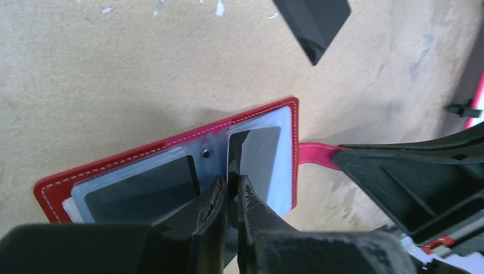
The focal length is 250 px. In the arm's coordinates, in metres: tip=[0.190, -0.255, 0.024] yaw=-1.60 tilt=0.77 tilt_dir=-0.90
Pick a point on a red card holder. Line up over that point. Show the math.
Red card holder: at (52, 188)
Spot straight below the gripper: (220, 171)
Offset right in the picture ≈ -0.085 m
Offset up in the picture ≈ 0.018 m (measured parallel to the ground, though from here the point appears below the landing spot)
Picture right, in the arm's axes = (cos(yaw), sin(yaw)) = (cos(-1.60), sin(-1.60)) = (-0.029, -1.000)
Picture up, in the arm's axes = (-sin(yaw), cos(yaw)) = (1.000, -0.029)
Move = offset right × picture right + offset up × picture up = -0.085 × (-0.029, -1.000) + 0.018 × (1.000, -0.029) = (0.020, 0.084) m
Target = tip + move = (0.190, -0.255) + (0.020, 0.084) = (0.210, -0.171) m
Distance to move = √(0.020² + 0.084²) = 0.086 m
Lined up before moving (within 0.02 m)? 0.086 ≥ 0.02, so no
